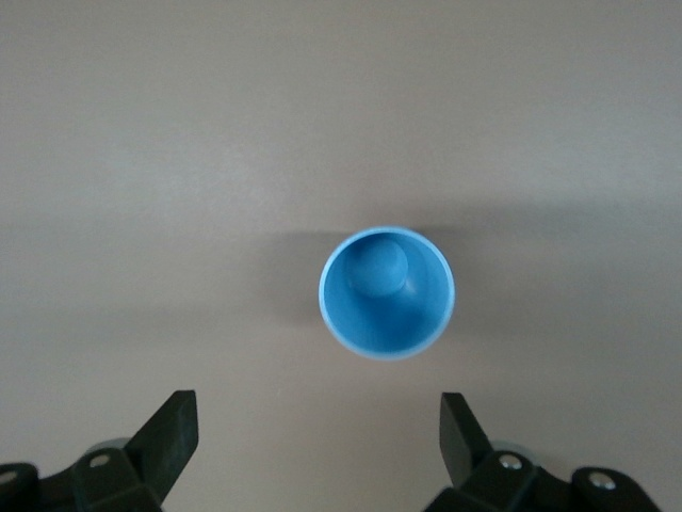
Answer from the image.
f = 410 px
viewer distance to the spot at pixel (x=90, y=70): 33 centimeters.
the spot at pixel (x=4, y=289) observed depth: 35 centimeters.
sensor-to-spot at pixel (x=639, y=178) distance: 34 centimeters.
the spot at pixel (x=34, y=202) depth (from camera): 34 centimeters.
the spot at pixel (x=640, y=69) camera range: 32 centimeters.
